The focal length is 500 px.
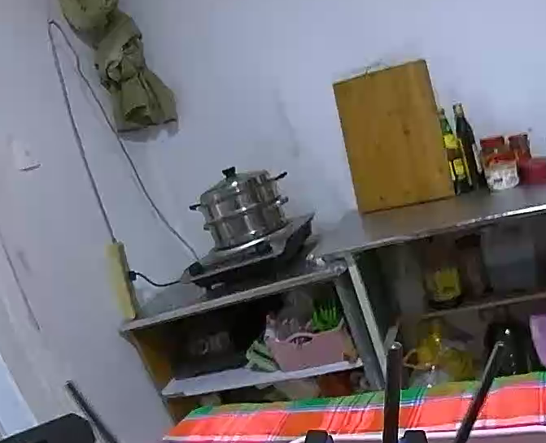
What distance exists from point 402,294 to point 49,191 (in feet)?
3.679

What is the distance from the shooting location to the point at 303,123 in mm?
1670

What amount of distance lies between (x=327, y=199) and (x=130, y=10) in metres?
1.074

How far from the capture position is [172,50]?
5.793 feet

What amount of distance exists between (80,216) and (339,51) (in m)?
0.954

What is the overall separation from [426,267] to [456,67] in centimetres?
64.0

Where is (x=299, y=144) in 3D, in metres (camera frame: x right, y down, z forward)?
(0.082, -0.263, 1.690)

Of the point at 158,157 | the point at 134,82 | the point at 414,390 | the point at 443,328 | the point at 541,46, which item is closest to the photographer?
the point at 414,390

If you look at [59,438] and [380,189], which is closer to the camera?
[59,438]

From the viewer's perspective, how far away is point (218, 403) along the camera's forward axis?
162.7cm

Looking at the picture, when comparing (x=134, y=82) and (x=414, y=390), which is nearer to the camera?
(x=414, y=390)

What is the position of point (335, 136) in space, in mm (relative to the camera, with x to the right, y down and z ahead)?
(199, -285, 1639)

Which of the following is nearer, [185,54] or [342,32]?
[342,32]

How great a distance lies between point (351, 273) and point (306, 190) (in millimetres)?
550

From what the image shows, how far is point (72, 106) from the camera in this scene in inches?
60.05

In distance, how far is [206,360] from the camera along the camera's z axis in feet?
5.079

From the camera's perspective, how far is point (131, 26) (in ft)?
5.642

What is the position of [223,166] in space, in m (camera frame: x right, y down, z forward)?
(-0.181, -0.202, 1.804)

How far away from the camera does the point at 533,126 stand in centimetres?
139.0

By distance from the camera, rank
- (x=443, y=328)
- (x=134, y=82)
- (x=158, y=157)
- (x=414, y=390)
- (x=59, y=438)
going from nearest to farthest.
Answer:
(x=59, y=438) < (x=414, y=390) < (x=443, y=328) < (x=134, y=82) < (x=158, y=157)

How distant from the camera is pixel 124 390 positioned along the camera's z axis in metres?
1.437

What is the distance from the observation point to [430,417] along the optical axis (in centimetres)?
45.6

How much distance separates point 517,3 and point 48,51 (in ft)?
4.816
